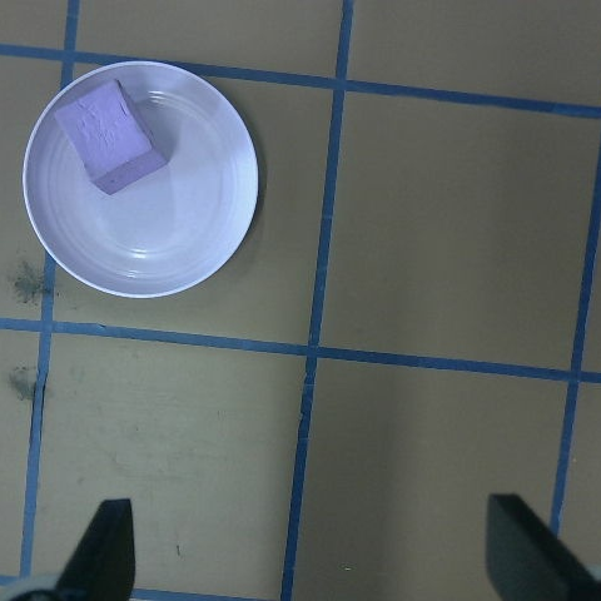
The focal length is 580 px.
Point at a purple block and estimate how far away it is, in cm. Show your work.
Location: (104, 128)
Edges: (85, 94), (134, 181)
Apparent span = √((134 - 85)² + (181 - 94)²) = 100 px
Physical span ≈ 7.8 cm
Distance from the camera = focal length · physical span / apparent span = 580 · 7.8 / 100 = 45.2 cm
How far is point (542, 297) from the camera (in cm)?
52.4
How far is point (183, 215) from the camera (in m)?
0.51
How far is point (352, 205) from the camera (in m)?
0.52
